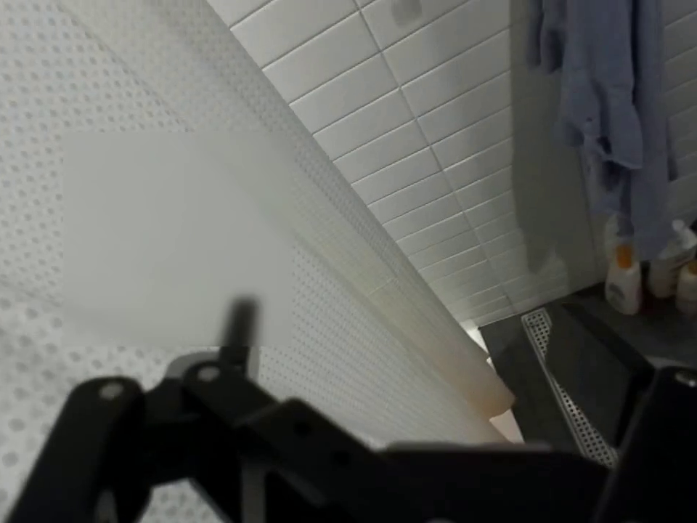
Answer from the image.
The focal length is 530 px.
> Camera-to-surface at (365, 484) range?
Its depth is about 7.7cm.
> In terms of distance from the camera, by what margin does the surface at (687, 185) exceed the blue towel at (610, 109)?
I'd say 52.4cm.
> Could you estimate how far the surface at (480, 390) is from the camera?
Roughly 135.2cm from the viewpoint.
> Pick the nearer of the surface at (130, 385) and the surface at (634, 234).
The surface at (130, 385), I think.
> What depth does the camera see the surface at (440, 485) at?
It's roughly 8.6cm from the lens.
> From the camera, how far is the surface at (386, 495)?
I'd estimate 7.3cm.
